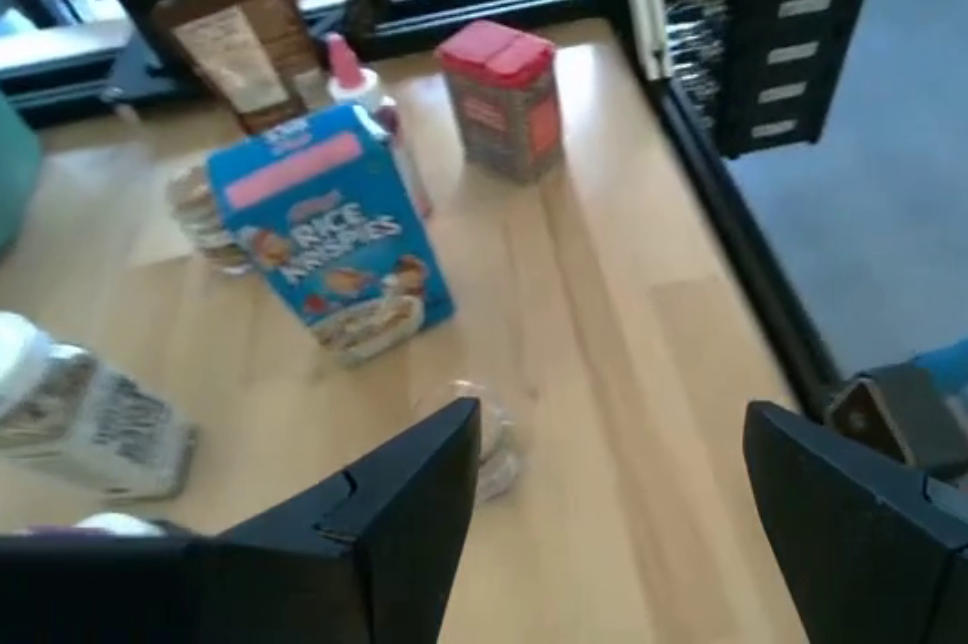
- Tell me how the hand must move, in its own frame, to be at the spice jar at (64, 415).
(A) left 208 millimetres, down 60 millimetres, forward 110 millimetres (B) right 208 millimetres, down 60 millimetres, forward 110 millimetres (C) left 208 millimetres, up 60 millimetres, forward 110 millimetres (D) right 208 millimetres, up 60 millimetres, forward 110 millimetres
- A
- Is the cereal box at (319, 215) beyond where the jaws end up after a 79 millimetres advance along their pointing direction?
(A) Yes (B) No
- A
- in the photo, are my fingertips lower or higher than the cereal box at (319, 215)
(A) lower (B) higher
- A
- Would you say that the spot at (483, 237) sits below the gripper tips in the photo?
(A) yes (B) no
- B
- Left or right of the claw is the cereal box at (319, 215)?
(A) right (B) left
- B
